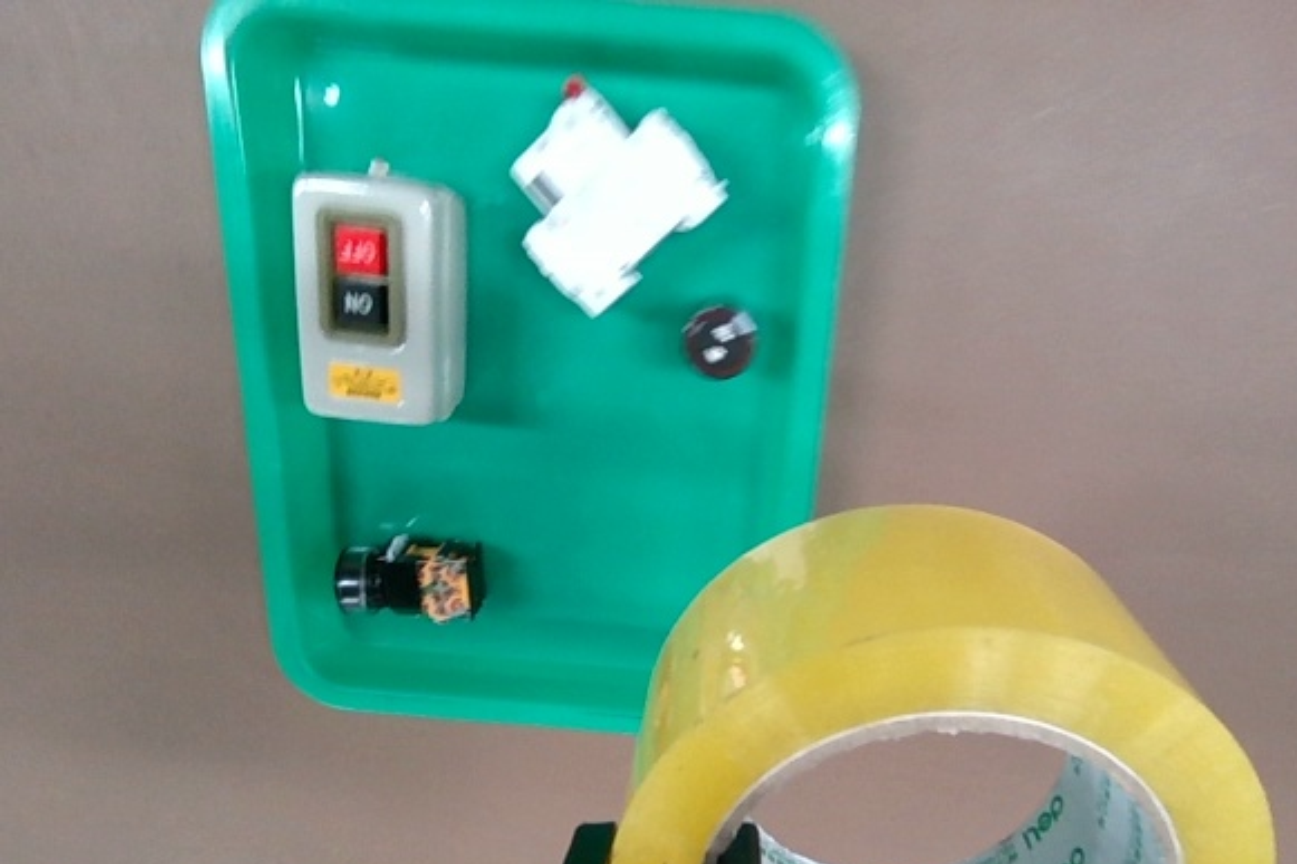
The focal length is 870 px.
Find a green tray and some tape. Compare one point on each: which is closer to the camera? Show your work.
Green tray: pixel (612, 474), depth ≈ 42.9 cm
Tape: pixel (880, 624), depth ≈ 12.6 cm
Compare the depths: 12.6 < 42.9
Closer: tape
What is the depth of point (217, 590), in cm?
46.0
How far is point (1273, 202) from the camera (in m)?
0.375
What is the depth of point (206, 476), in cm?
43.7
